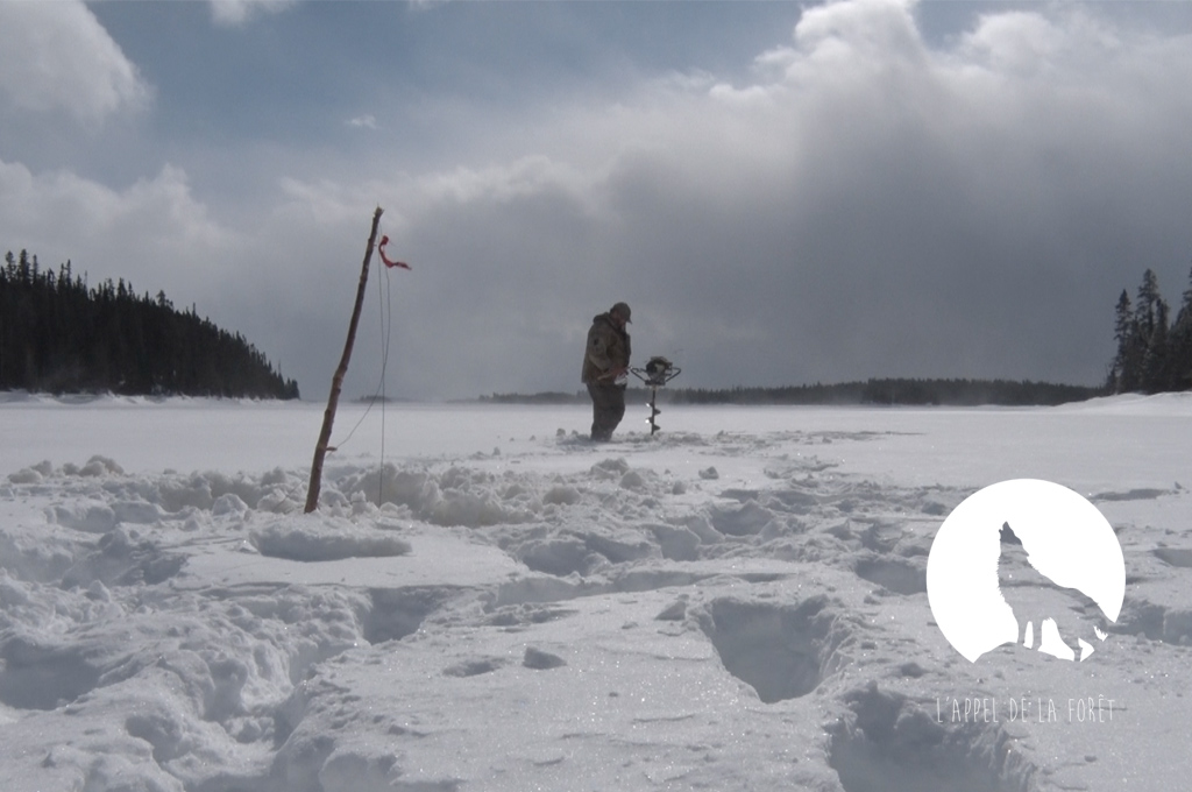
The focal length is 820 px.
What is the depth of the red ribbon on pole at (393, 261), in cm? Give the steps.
Opposite edges: (382, 235), (409, 270)
Physical size ≈ 35.1 cm
Apparent size = √((409 − 382)² + (270 − 235)²) = 44 px
Depth = focal length × physical size / apparent size = 820 × 35.1 / 44 = 654.1 cm
